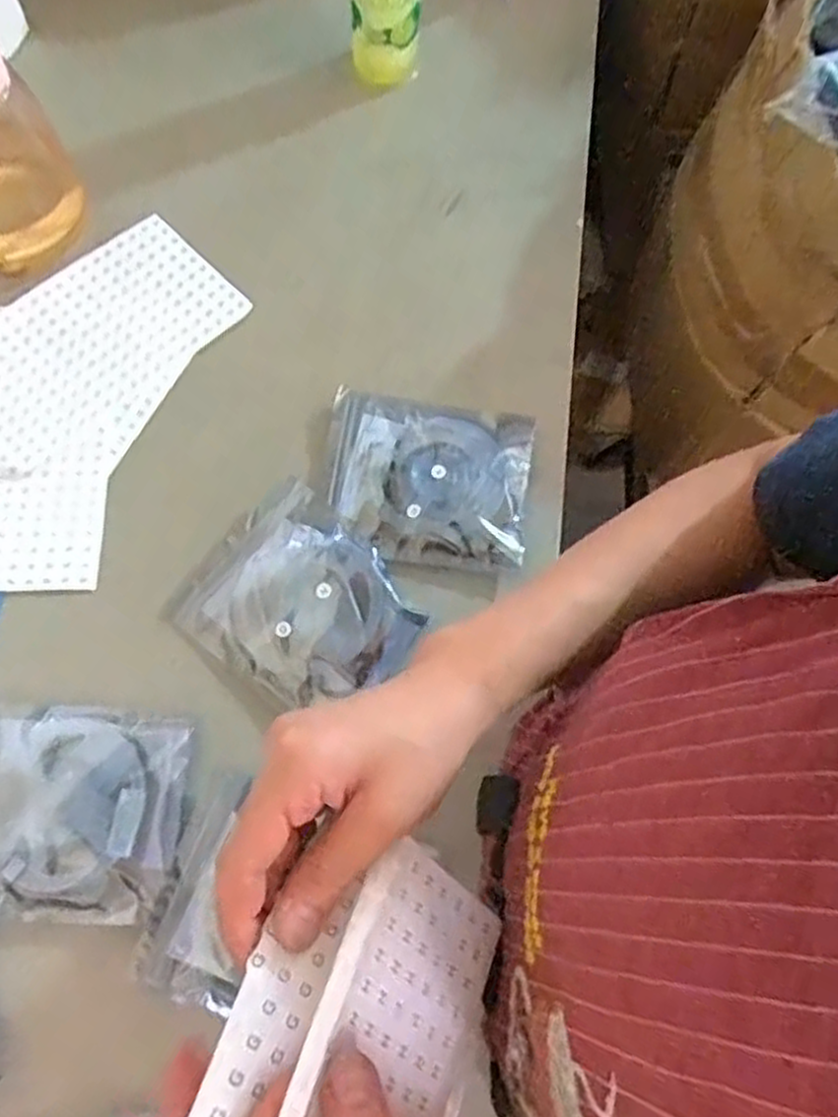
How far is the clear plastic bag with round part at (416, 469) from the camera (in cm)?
55.7
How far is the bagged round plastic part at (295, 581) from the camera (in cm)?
52.0
